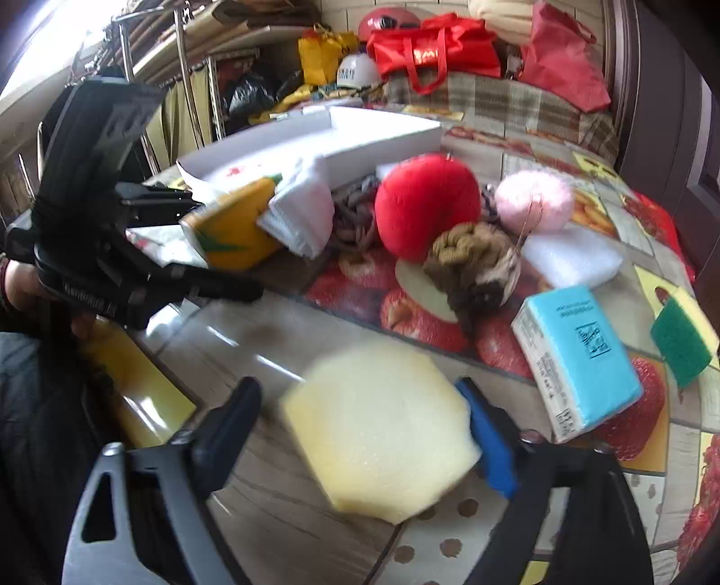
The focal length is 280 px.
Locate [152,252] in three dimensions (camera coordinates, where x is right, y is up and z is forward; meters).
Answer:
(-0.197, 0.050, 0.211)

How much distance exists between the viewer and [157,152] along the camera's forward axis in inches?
47.11

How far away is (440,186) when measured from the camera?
0.442 feet

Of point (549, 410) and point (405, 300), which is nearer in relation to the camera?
point (549, 410)

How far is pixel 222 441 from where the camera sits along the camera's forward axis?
0.07 m

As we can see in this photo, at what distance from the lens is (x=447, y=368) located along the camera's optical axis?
0.13 meters

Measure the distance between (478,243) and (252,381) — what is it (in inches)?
4.92

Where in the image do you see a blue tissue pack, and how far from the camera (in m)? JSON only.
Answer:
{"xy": [581, 356], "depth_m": 0.091}

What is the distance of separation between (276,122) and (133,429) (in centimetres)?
47.5

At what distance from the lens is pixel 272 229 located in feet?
0.53

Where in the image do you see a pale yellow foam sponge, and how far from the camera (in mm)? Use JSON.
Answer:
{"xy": [383, 428], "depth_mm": 84}

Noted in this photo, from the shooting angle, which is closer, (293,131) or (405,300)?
(405,300)

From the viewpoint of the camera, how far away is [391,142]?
0.874 feet

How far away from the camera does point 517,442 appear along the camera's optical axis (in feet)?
0.21

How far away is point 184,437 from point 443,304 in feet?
0.46

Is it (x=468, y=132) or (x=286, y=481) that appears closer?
(x=286, y=481)

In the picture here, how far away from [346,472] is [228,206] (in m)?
0.16

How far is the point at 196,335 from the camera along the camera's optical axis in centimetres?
14.6

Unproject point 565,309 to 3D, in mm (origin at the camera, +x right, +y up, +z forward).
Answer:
(103, -2, 108)
